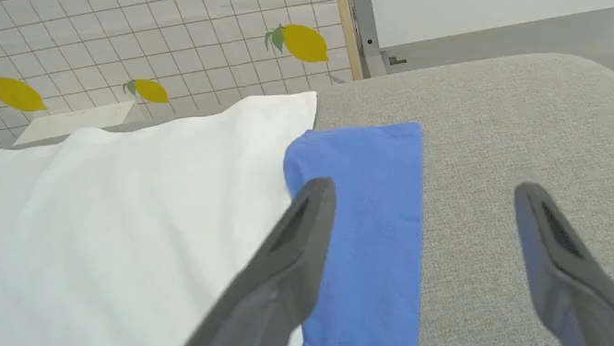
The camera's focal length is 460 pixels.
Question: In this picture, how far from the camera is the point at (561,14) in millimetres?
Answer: 1033 mm

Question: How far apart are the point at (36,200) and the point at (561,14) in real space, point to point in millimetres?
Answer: 1139 mm

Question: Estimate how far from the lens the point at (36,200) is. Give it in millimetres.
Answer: 413 mm

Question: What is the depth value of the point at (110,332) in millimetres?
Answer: 292 mm

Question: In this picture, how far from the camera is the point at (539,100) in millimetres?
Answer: 381 mm

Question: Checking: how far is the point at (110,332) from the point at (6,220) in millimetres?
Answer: 168 mm

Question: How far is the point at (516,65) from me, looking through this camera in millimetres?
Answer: 443 mm

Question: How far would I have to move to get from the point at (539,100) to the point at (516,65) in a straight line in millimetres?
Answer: 78 mm

